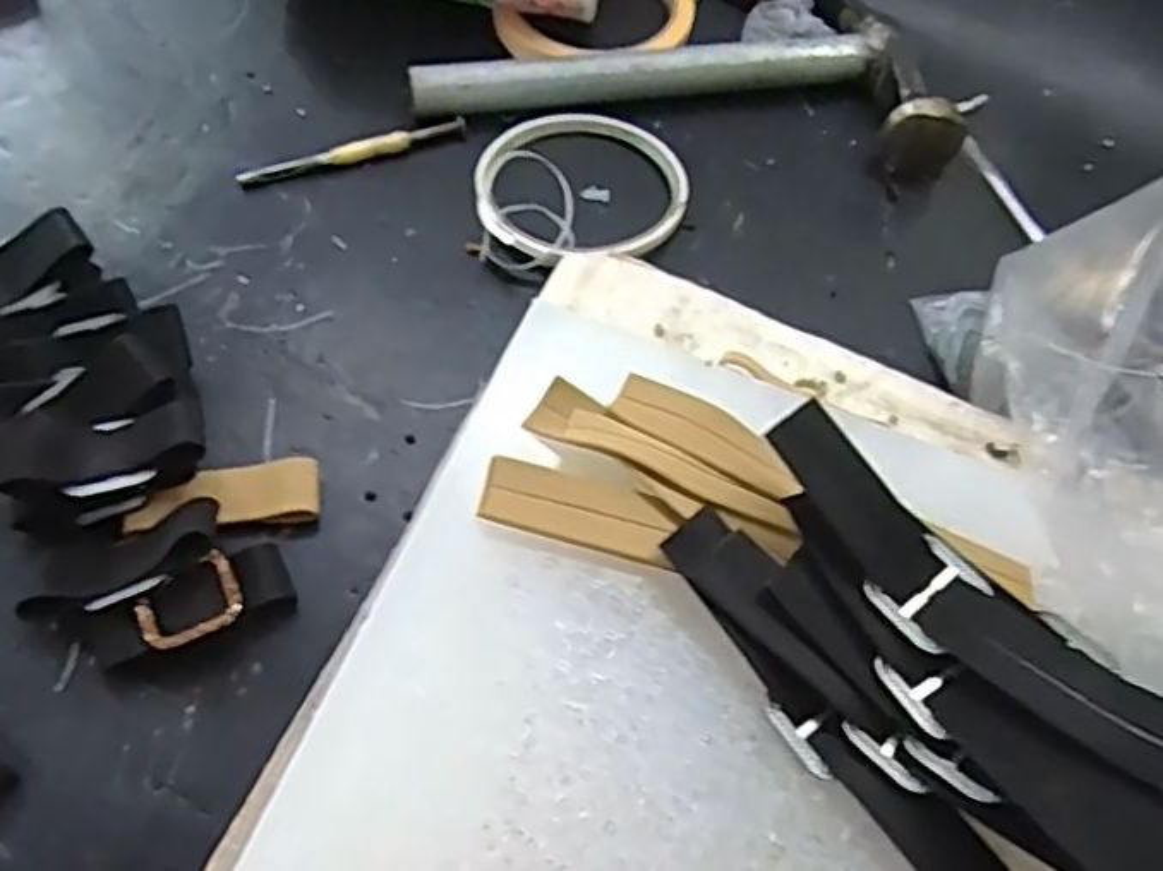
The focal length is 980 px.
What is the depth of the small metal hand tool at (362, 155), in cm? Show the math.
Edges: (236, 182), (465, 124)
Real size across the line of sight ≈ 9.7 cm
Size in pixels = sqrt((465 - 236)^2 + (182 - 124)^2) = 236 px
Distance = focal length * real size / size in pixels = 980 * 9.7 / 236 = 40.3 cm
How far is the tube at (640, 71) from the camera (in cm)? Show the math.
Edges: (409, 91), (869, 59)
Real size across the line of sight ≈ 20.2 cm
Size in pixels = sqrt((869 - 409)^2 + (91 - 59)^2) = 461 px
Distance = focal length * real size / size in pixels = 980 * 20.2 / 461 = 42.9 cm
